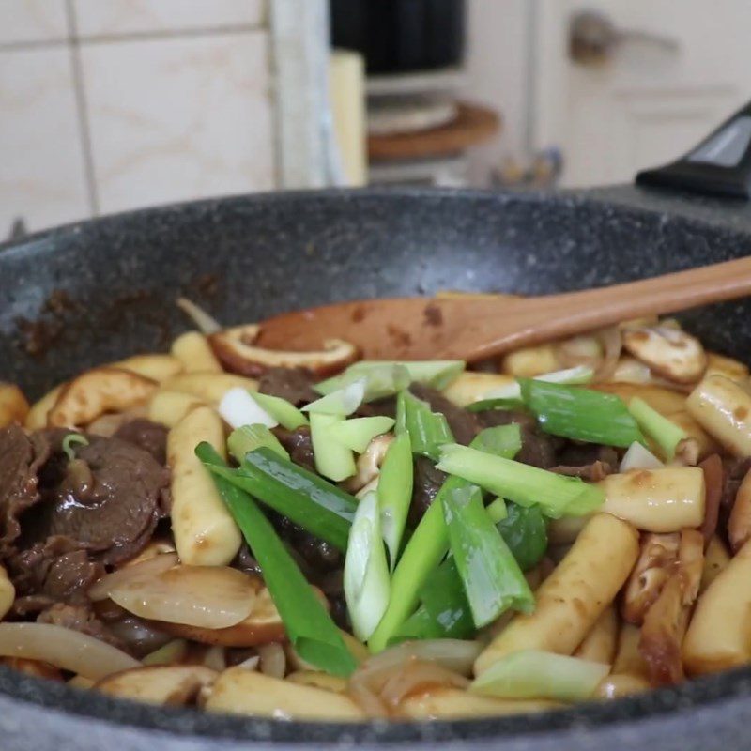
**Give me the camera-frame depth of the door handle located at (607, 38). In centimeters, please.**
166.4 centimeters, roughly.

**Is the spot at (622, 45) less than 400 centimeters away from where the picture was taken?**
yes

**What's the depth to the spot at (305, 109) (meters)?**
It's 1.065 meters away.

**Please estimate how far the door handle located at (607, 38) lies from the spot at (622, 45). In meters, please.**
Approximately 0.032 meters.

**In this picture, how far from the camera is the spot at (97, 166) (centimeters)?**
It's about 103.4 centimeters away.

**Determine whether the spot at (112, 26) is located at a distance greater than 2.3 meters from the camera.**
no

